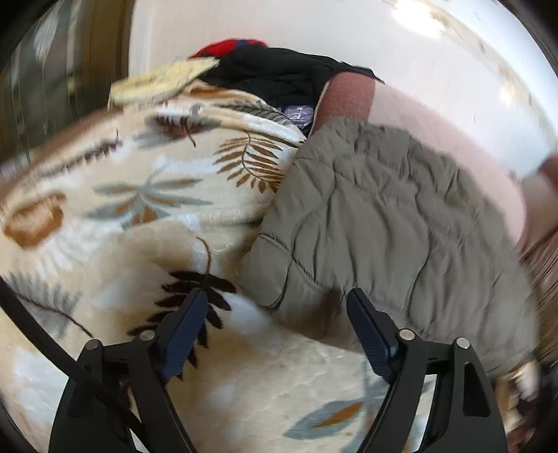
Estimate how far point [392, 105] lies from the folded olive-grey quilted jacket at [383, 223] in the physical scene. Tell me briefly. ~36.9 cm
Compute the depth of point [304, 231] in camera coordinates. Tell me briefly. Approximately 14.6 cm.
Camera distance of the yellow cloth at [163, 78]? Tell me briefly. 40.4 cm, roughly.
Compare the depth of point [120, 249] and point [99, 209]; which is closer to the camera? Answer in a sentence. Point [120, 249] is the nearer one.
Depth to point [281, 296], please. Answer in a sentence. It's about 13.9 cm away.
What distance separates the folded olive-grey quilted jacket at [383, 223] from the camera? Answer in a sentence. It's 15.6 cm away.
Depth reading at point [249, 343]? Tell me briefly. About 16.0 cm.
